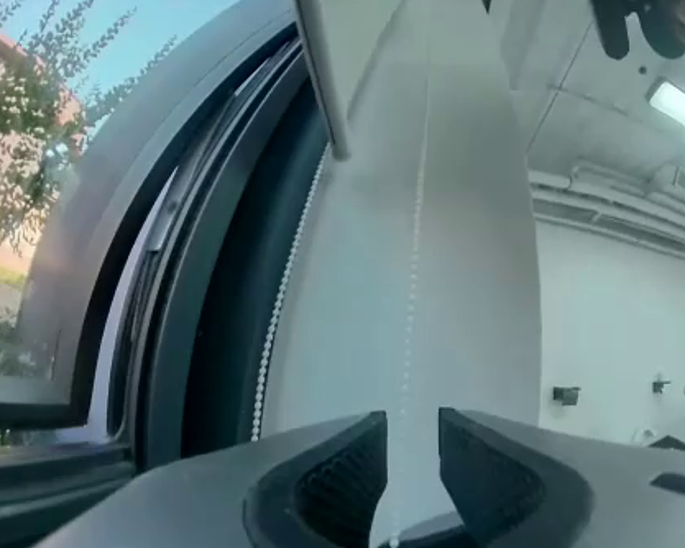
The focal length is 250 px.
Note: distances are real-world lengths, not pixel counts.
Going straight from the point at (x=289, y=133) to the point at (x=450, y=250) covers 0.198 m.
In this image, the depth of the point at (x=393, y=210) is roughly 0.230 m.
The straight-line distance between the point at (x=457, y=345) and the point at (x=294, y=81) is 0.313 m.
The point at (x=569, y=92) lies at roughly 0.952 m from the camera.
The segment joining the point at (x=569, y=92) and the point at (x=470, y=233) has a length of 1.839 m.
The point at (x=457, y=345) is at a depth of 0.173 m.
